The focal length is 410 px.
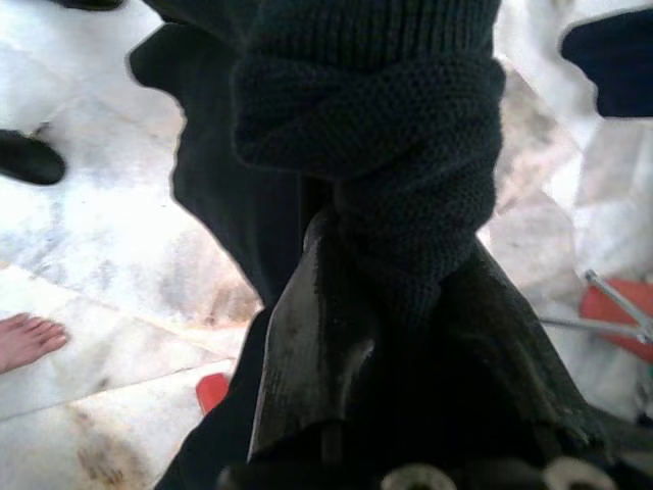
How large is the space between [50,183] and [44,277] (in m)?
0.158

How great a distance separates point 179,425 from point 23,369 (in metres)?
0.311

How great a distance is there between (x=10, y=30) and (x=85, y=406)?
0.620 metres

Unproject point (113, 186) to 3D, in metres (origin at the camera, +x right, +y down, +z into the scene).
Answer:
(-0.356, -0.091, 0.685)

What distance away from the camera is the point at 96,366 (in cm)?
73.5

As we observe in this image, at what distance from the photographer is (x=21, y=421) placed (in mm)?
700

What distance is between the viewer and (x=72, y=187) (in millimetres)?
658

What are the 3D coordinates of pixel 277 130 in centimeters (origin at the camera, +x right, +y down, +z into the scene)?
(-0.7, -1.6, 6.1)

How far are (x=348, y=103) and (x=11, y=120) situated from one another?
2.410 ft

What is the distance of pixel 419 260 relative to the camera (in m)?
0.059

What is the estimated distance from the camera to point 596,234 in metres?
1.133

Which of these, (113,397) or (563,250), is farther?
(563,250)

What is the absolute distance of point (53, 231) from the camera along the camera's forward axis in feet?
2.168

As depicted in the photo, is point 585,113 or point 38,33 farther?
point 585,113

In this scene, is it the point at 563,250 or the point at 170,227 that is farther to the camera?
the point at 563,250

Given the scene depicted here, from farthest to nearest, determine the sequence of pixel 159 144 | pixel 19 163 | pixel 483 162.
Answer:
pixel 159 144
pixel 19 163
pixel 483 162

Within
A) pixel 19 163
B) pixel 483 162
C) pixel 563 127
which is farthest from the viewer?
pixel 563 127

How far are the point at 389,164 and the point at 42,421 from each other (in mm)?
890

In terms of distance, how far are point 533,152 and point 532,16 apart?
0.305 meters

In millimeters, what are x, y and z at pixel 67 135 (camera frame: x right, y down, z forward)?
(-403, -164, 636)

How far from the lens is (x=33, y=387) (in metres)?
0.698

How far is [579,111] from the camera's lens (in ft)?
3.362

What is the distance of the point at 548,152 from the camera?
1.014 meters
